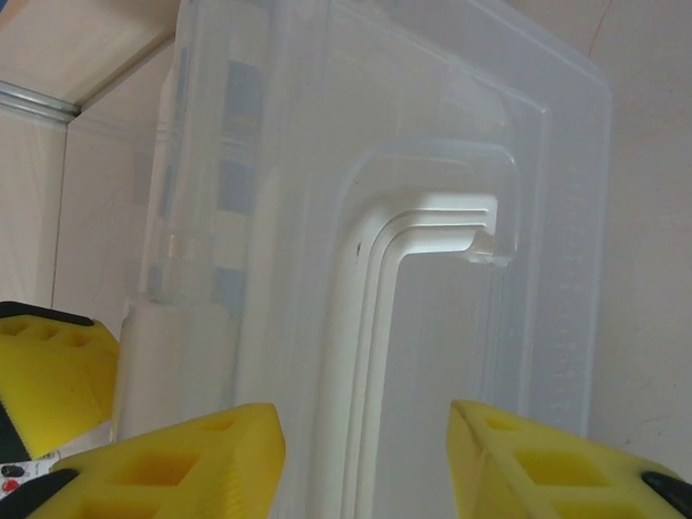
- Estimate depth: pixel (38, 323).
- ~17.9 cm
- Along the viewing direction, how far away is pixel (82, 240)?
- ~63.9 cm
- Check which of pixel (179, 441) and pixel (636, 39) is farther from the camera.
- Pixel (636, 39)
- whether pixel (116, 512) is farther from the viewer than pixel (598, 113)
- No
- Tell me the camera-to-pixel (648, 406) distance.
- ~17.5 cm
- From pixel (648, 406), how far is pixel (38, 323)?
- ~24.6 cm
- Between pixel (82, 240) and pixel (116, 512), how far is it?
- ~67.8 cm
